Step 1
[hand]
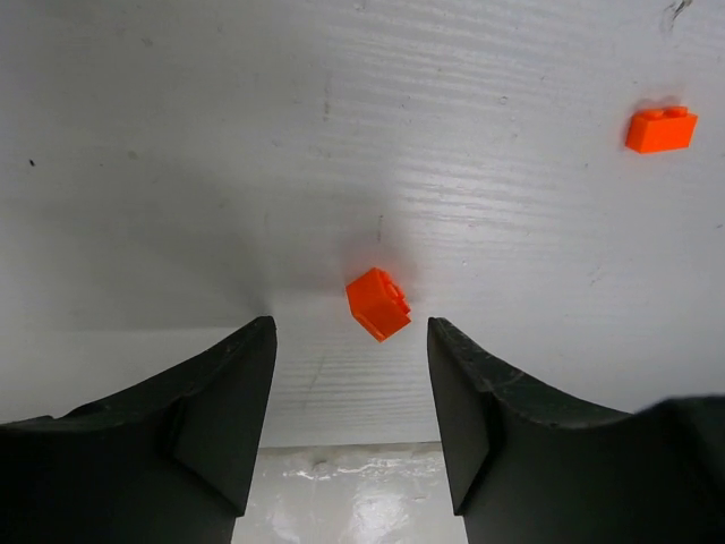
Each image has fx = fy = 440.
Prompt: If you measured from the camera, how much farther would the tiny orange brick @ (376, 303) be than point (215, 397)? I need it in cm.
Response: 4.9 cm

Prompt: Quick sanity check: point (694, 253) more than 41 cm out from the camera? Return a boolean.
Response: false

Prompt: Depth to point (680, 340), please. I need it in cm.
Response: 19.7 cm

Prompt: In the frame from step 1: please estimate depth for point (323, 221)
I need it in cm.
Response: 13.8 cm

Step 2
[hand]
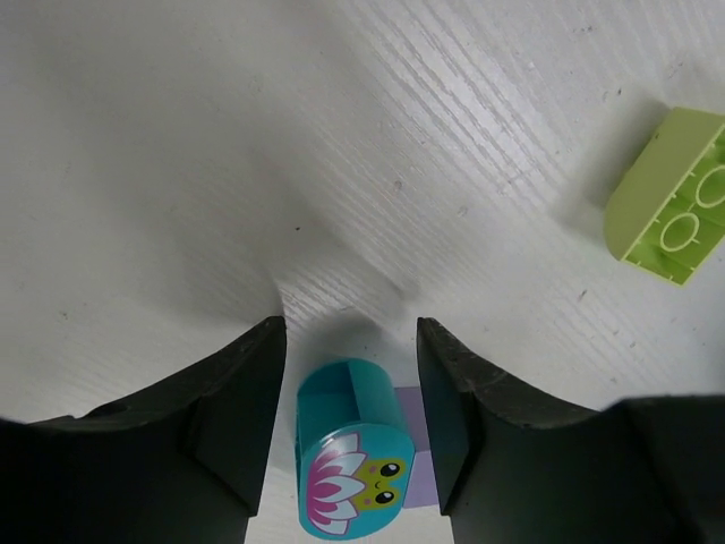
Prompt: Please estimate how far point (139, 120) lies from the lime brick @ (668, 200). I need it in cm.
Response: 14.9 cm

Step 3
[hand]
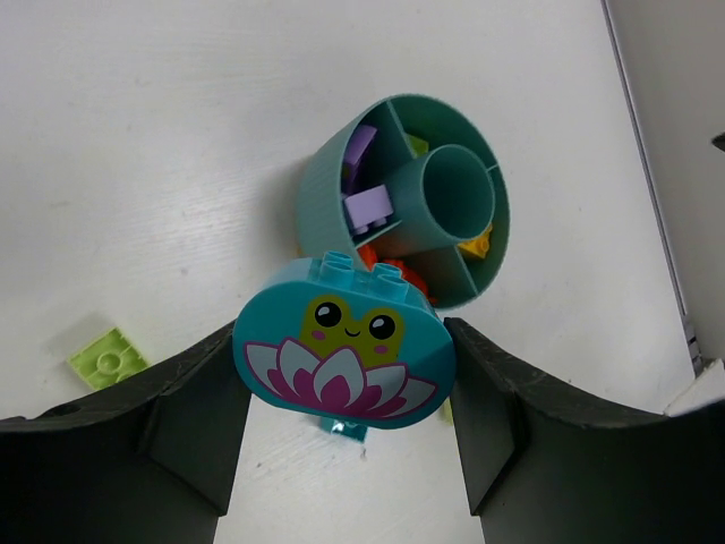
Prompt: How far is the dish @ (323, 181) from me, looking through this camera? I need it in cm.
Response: 28.1 cm

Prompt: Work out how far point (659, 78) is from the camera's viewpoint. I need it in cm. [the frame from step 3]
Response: 65.4 cm

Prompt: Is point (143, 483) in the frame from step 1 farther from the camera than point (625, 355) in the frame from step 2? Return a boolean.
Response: false

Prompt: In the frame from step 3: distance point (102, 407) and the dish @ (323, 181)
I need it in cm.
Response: 22.2 cm

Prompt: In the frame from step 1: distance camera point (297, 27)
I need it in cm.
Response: 10.8 cm

